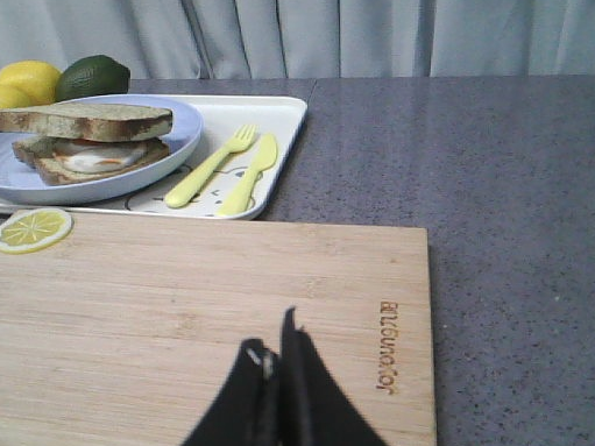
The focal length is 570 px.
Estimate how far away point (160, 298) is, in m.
0.37
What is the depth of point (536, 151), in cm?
53.2
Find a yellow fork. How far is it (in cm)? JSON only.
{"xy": [209, 167], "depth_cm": 53.0}
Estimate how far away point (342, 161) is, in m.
0.55
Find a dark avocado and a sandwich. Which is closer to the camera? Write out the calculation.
Dark avocado: at (92, 77), depth ≈ 64.1 cm
Sandwich: at (85, 151), depth ≈ 50.1 cm
Comparison: 50.1 < 64.1
Closer to the camera: sandwich
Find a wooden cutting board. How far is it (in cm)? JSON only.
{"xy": [167, 305], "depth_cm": 36.0}
